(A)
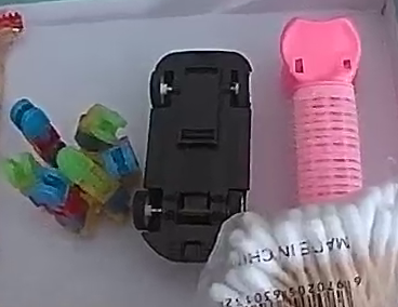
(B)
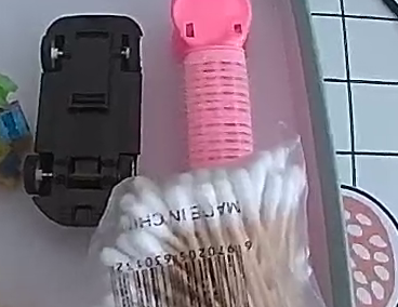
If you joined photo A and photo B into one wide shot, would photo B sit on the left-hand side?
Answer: no
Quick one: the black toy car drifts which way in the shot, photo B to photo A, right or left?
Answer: right
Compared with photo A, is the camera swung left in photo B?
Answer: no
